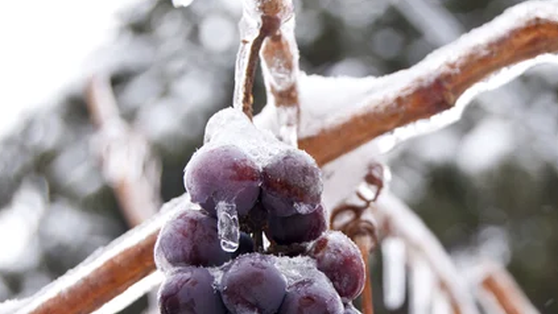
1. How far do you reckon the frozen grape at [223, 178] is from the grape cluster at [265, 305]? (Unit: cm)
approx. 3.0cm
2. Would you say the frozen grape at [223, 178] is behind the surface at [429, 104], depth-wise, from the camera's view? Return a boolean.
false
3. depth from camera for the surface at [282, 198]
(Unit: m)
approx. 0.310m
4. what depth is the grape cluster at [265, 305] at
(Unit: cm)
approx. 30.2cm
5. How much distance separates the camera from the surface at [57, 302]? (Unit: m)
approx. 0.365m
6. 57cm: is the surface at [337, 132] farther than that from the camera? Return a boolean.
false
